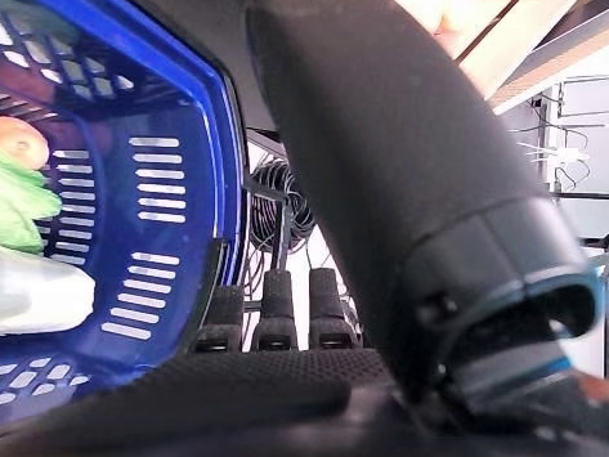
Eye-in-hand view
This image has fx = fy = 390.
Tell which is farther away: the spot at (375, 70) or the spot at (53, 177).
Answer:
the spot at (53, 177)
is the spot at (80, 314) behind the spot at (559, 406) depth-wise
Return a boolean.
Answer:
true
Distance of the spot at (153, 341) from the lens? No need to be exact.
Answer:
370 mm
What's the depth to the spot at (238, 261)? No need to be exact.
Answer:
389 mm
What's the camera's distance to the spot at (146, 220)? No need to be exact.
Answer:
406 mm
